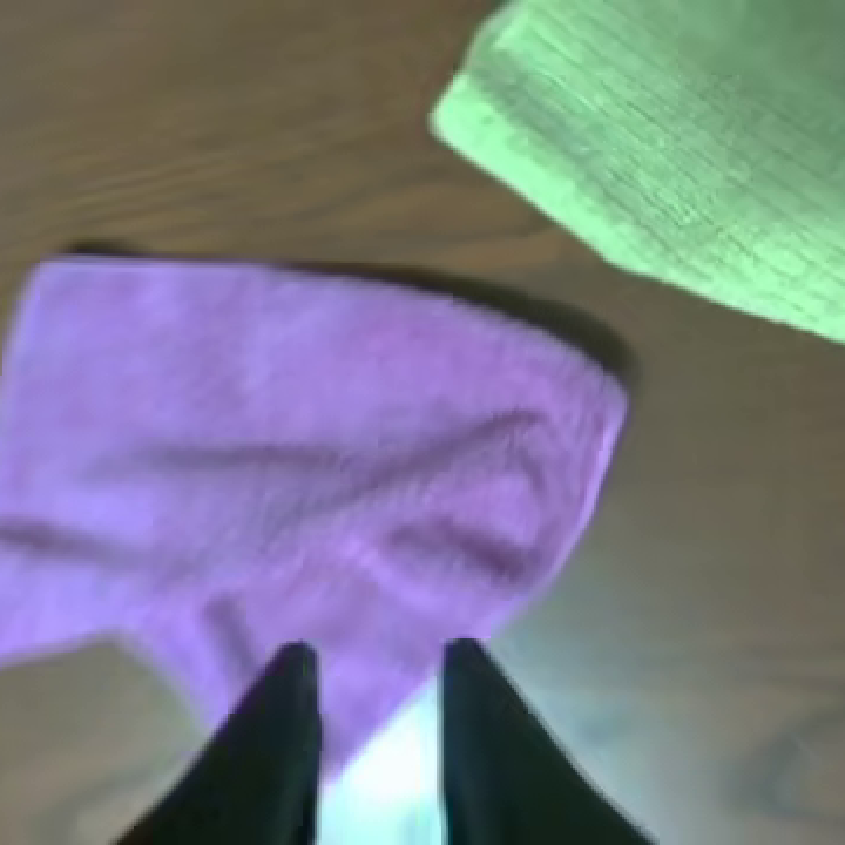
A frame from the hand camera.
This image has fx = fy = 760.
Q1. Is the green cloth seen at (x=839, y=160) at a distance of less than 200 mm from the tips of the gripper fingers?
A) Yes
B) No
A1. B

